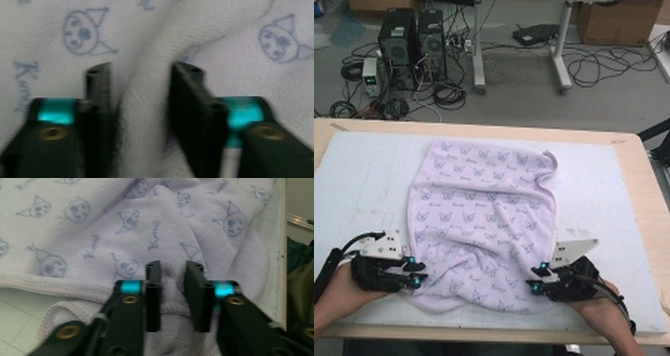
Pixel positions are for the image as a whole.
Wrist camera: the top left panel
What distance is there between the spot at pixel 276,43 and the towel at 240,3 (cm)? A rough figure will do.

It comes to 3 centimeters.

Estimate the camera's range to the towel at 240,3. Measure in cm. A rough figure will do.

Maybe 14 centimeters.

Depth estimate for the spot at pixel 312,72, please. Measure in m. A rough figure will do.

It's about 0.15 meters away.

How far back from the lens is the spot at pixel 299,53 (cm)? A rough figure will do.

The depth is 15 centimeters.

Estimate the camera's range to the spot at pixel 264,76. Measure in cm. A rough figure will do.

14 centimeters.

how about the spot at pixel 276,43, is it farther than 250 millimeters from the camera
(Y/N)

N

